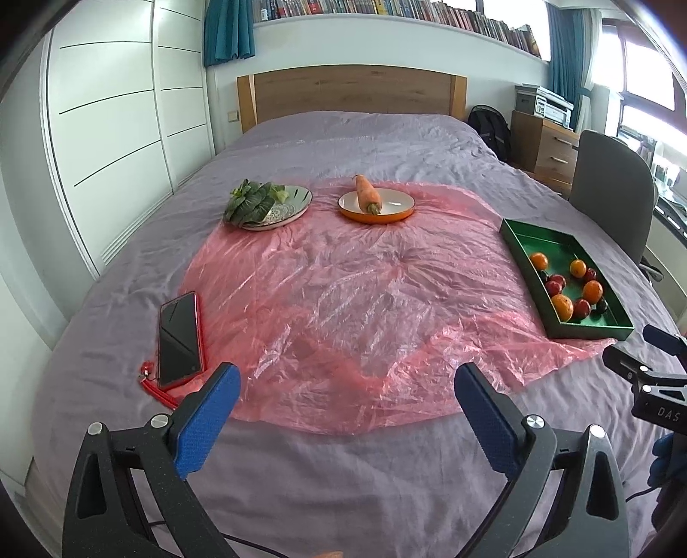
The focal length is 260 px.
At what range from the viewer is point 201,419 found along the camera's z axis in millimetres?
72

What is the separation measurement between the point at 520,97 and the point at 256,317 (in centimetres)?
224.2

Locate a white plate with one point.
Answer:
[286, 210]

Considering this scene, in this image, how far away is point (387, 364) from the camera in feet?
0.87

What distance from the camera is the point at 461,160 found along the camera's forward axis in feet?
3.09

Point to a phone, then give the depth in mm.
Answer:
[179,337], 305 mm

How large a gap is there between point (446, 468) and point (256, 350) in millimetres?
236

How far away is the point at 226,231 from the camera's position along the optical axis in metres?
0.50

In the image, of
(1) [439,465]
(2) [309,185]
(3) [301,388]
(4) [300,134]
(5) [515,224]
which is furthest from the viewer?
(4) [300,134]

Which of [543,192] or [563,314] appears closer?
[563,314]

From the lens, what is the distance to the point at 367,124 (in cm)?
119.9

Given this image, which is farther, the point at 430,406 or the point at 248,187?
the point at 248,187

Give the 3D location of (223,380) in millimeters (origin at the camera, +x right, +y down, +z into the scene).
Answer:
(-49, 36, 93)

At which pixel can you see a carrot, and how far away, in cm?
(367,198), 51.4 cm

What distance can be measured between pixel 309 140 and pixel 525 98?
1624 mm

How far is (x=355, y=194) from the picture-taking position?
1.997 ft

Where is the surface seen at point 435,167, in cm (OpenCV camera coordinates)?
(32.3, -43.3, 82.7)

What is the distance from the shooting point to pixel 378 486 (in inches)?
7.06

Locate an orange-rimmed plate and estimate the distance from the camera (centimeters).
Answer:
(393, 205), 56.4 centimeters

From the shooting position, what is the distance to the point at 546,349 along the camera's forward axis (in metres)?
0.25

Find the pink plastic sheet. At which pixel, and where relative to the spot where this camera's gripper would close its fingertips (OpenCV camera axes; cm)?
[344,292], offset (0.0, -3.1, 22.6)

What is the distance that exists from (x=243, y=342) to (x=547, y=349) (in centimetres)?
37.4
